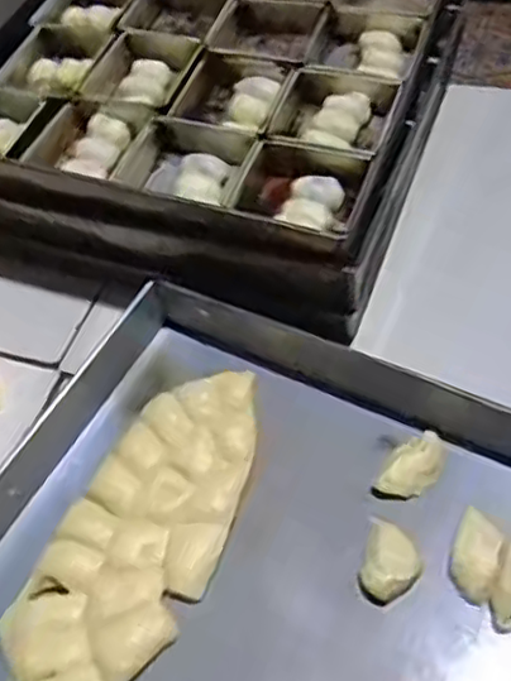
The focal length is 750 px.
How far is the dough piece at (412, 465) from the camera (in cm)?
59.7
